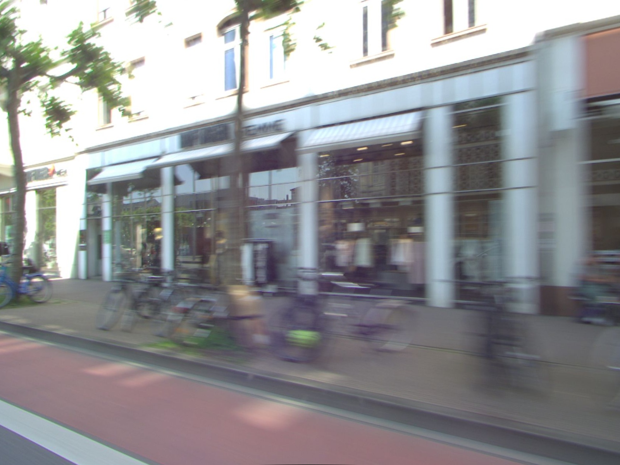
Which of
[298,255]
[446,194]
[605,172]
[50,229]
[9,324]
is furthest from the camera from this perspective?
[50,229]

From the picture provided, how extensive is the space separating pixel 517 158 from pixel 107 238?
1429 centimetres

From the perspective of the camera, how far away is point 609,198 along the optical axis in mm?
11811

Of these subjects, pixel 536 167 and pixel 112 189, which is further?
pixel 112 189

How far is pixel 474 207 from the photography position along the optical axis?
19.2 metres

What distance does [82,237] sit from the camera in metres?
15.7

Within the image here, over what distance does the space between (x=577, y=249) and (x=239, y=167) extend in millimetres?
6778

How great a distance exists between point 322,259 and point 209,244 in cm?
619

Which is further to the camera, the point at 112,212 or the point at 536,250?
the point at 112,212

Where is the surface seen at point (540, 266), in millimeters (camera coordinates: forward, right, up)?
(7923, 4774, -672)

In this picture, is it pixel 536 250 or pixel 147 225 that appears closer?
pixel 536 250

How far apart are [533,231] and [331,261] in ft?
16.0

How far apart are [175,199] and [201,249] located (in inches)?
75.3

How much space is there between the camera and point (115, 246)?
49.1 feet

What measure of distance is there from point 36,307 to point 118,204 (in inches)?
276

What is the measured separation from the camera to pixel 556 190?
783 cm

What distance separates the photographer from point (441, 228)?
8771 mm

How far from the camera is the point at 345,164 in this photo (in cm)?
1516

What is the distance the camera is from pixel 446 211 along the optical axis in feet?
28.7

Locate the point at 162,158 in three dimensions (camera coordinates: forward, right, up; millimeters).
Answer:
(13542, -5249, 2538)

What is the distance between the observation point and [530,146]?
26.1ft

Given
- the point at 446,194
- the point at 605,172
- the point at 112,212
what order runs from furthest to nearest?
the point at 112,212, the point at 605,172, the point at 446,194

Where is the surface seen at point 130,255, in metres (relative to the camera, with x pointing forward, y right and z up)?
(15.30, -7.26, -0.90)
